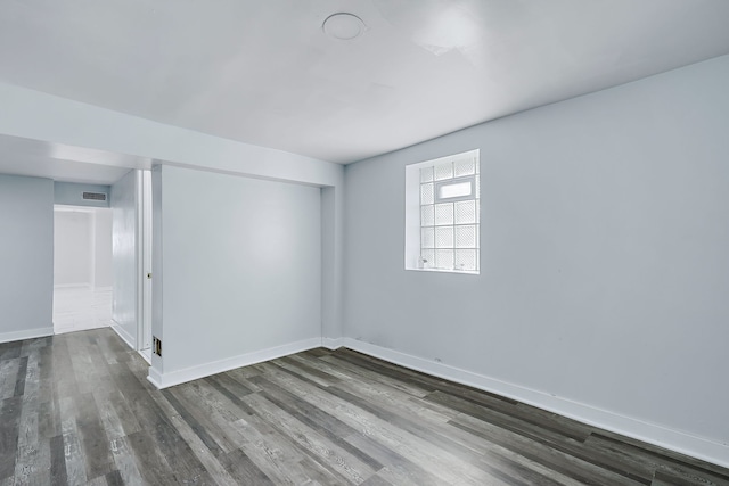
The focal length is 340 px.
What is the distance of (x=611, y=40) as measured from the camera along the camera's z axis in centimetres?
186

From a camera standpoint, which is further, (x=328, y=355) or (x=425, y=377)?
(x=328, y=355)

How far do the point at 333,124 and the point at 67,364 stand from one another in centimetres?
400

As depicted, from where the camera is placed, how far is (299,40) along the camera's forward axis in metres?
1.84

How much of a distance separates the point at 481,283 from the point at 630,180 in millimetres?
1372

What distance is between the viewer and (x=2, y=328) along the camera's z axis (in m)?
4.74

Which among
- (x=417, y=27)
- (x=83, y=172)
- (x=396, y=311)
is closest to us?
(x=417, y=27)

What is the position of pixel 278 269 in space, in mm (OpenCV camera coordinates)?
(-1063, 324, 4211)

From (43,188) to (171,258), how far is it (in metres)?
3.45

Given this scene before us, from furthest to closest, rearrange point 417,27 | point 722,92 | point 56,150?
point 56,150 > point 722,92 > point 417,27

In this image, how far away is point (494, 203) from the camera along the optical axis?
3.08 meters

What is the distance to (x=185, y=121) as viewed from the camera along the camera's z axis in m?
3.03

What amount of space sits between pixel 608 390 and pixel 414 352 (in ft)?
5.87

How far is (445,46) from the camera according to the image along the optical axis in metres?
1.91

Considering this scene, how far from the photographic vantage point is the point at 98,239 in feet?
33.4

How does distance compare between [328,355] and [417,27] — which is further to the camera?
[328,355]

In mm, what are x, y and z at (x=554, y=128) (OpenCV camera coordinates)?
(1515, -919, 2723)

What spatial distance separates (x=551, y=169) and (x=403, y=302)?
6.57 ft

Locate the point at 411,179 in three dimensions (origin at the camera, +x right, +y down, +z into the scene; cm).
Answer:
(54, -73, 390)

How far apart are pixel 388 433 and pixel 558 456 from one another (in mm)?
1084

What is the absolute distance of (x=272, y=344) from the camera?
4.15m

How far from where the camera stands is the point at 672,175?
223 cm
